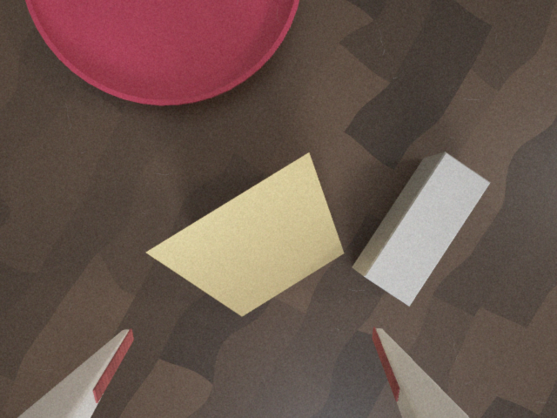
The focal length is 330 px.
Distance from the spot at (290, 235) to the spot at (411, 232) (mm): 88
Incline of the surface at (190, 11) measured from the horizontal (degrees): 0
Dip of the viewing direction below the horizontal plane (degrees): 88
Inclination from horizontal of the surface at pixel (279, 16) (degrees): 26
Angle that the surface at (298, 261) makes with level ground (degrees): 52
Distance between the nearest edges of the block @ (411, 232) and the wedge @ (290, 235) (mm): 11
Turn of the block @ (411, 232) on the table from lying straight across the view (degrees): 57
